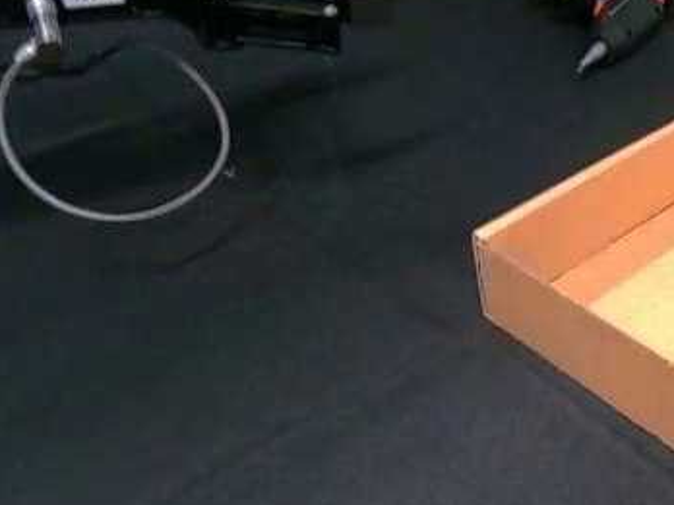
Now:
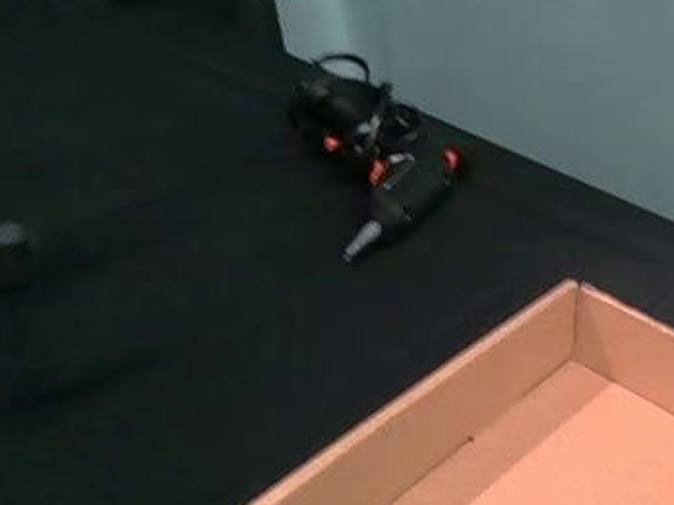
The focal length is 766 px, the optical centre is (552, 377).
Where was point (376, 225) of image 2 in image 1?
[603, 45]
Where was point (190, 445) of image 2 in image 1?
[474, 188]
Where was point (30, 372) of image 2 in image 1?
[344, 142]
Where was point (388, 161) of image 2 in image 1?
out of view
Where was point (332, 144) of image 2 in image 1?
out of view
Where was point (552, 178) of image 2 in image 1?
out of view
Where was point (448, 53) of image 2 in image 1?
out of view
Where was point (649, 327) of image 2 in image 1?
out of view
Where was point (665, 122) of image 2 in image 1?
out of view
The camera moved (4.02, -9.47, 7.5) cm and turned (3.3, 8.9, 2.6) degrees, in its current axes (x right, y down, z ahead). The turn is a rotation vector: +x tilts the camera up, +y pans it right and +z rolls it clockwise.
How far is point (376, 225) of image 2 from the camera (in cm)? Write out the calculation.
Match in image 1: (603, 45)
Lens distortion: small
Without the rotation = (603, 45) rotated by (-3.3, -8.9, -2.6) degrees = (470, 96)
Disparity in y = 96 - 225 = -129 px
Pixels from centre = 96 - 377 = -281 px
Depth = (focal length × move down - pixels from centre × move ahead) / disparity = (766 × (-9.47) - (-281) × 7.5) / (-129) = (-7254.02 - (-2107.5)) / (-129) = -5146.52 / (-129) = 39.9 cm
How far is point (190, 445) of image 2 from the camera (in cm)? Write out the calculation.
Match in image 1: (474, 188)
Lens distortion: small
Without the rotation = (474, 188) rotated by (-3.3, -8.9, -2.6) degrees = (345, 236)
Disparity in y = 236 - 445 = -209 px
Pixels from centre = 236 - 377 = -141 px
Depth = (focal length × move down - pixels from centre × move ahead) / disparity = (766 × (-9.47) - (-141) × 7.5) / (-209) = (-7254.02 - (-1057.5)) / (-209) = -6196.52 / (-209) = 29.6 cm
